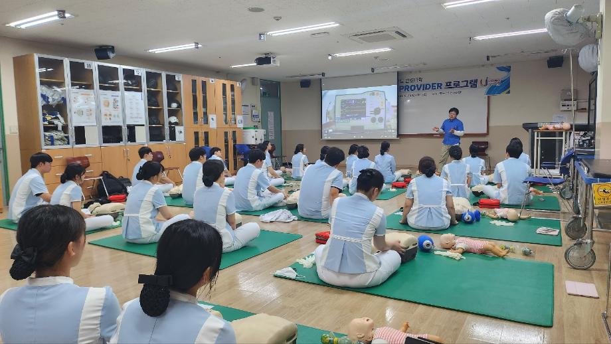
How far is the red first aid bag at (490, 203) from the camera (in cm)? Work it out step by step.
Opposite edges: (478, 202), (500, 204)
Real size ≈ 31.8 cm
Size in the image = √((500 - 478)² + (204 - 202)²) = 22 px
Focal length ≈ 420 px
Depth = focal length · real size / size in the image = 420 · 31.8 / 22 = 607.1 cm
